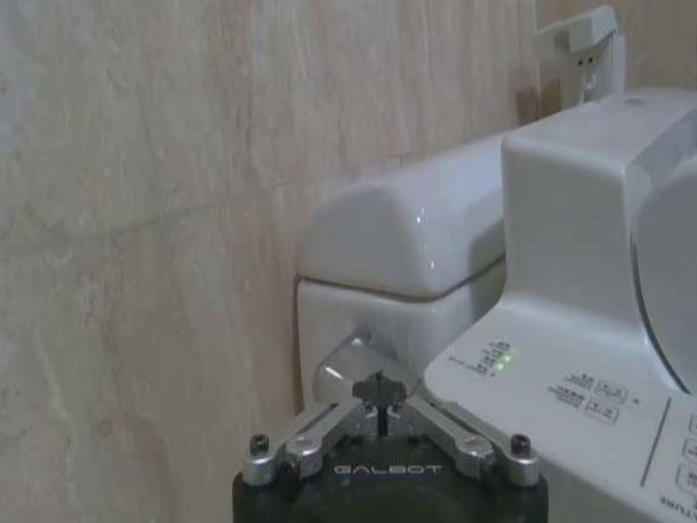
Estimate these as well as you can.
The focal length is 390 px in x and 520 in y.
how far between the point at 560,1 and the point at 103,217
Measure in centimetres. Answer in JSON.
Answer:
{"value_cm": 81.4}
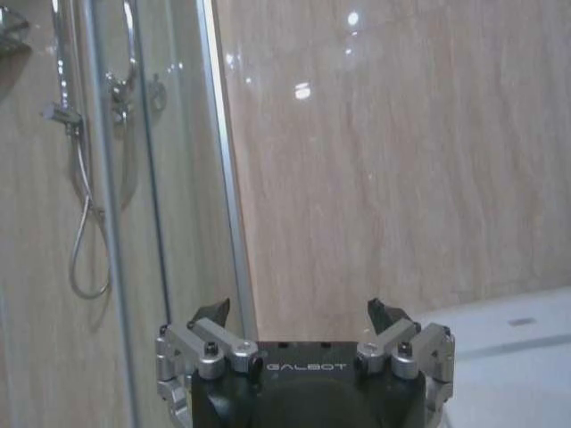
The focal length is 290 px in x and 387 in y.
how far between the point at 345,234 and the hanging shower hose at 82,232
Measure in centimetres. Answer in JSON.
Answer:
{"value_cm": 84.3}
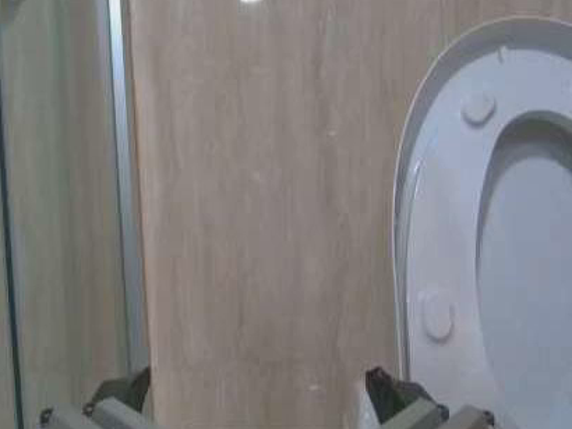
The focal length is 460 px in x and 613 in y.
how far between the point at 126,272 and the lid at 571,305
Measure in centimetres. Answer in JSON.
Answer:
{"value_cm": 68.5}
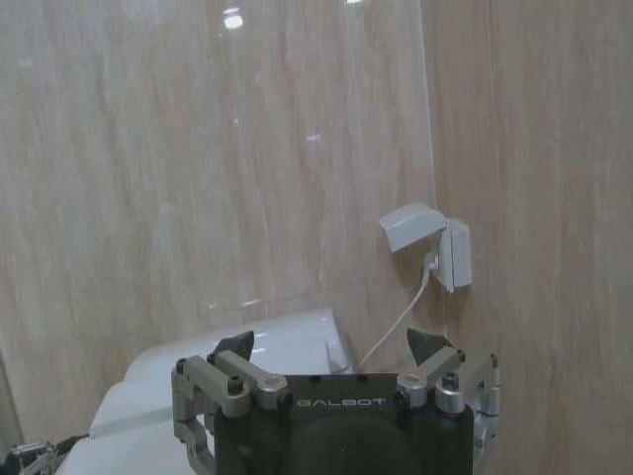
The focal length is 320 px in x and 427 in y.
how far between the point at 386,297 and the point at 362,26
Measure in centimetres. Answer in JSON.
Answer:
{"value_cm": 44.8}
